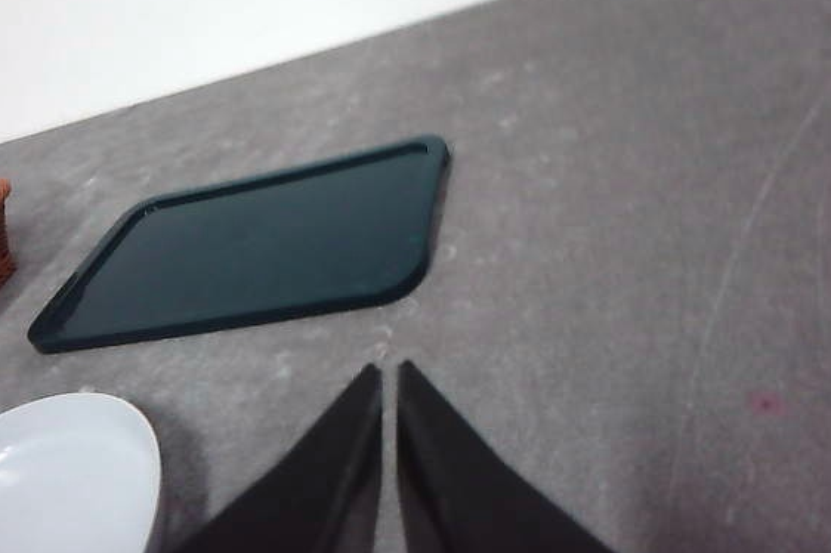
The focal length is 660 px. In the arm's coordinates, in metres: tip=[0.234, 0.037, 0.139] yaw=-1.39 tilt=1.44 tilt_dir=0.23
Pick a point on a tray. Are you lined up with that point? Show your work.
Tray: at (255, 250)
Going straight down, the gripper lands: below the picture
Error right in the picture ≈ -0.128 m
Error up in the picture ≈ 0.267 m
Picture right, in the arm's axes = (cos(yaw), sin(yaw)) = (cos(-1.39), sin(-1.39)) = (0.180, -0.984)
Picture up, in the arm's axes = (-sin(yaw), cos(yaw)) = (0.984, 0.180)
Move = error right × picture right + error up × picture up = -0.128 × (0.180, -0.984) + 0.267 × (0.984, 0.180) = (0.240, 0.174) m
New position = tip + move = (0.234, 0.037) + (0.240, 0.174) = (0.474, 0.211) m
Distance to move = √(0.240² + 0.174²) = 0.296 m
Lined up (within 0.02 m)? 0.296 ≥ 0.02, so no
